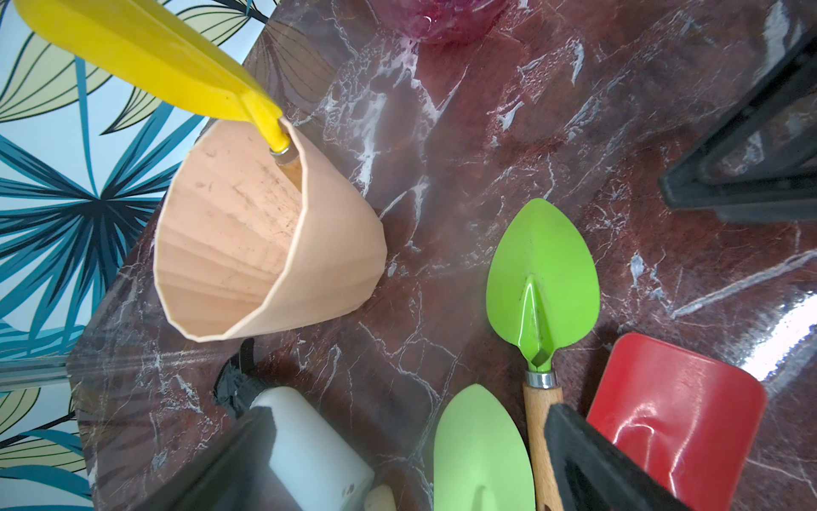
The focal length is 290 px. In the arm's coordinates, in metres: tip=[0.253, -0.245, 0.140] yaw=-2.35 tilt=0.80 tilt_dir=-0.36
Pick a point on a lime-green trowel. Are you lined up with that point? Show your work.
Lime-green trowel: pixel (482, 451)
Spot straight below the gripper: (477, 368)
Offset right in the picture ≈ 0.001 m
Offset up in the picture ≈ -0.051 m
Picture right, in the arm's axes = (cos(yaw), sin(yaw)) = (cos(-2.35), sin(-2.35)) = (-0.703, -0.711)
Picture up, in the arm's axes = (-sin(yaw), cos(yaw)) = (0.711, -0.703)
Move = offset right · picture right + offset up · picture up = 0.001 · (-0.703, -0.711) + (-0.051) · (0.711, -0.703) = (-0.037, 0.035) m
New position = tip + move = (0.253, -0.245) + (-0.037, 0.035) = (0.216, -0.210) m
Length of the move = √((-0.037)² + 0.035²) = 0.051 m
Lined up (within 0.02 m)? 0.051 ≥ 0.02, so no
